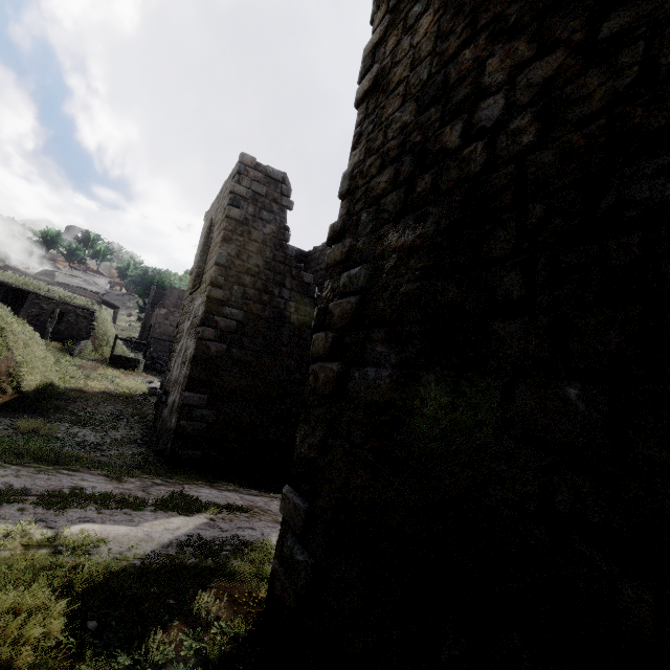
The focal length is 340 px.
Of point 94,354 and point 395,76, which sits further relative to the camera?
point 94,354

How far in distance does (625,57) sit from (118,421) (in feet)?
54.7

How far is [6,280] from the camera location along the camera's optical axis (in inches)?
831

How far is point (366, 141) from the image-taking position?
484 centimetres

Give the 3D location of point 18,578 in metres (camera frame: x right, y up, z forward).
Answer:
(-3.64, -2.80, 3.85)

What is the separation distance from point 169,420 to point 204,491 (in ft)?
13.7

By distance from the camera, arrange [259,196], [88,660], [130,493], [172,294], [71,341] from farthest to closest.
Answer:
1. [172,294]
2. [71,341]
3. [259,196]
4. [130,493]
5. [88,660]

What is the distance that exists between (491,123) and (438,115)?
872 millimetres

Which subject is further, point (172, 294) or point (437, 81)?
point (172, 294)

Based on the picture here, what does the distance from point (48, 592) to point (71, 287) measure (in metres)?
46.9

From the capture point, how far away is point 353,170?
500cm

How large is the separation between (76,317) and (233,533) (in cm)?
2304

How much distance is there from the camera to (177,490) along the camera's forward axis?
7.65 m

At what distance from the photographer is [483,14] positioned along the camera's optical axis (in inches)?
130

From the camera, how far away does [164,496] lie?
23.4ft

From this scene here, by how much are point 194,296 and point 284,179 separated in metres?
5.69

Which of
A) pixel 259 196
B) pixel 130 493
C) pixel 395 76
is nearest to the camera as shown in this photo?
pixel 395 76

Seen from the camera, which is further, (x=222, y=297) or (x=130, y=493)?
(x=222, y=297)

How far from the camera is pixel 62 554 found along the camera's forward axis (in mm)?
4387

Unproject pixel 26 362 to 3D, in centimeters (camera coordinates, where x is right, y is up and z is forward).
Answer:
(-1162, -105, 1262)

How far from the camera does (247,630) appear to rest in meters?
3.95

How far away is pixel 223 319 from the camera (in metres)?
10.9

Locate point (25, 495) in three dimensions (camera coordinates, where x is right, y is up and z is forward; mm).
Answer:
(-5180, -2691, 5609)
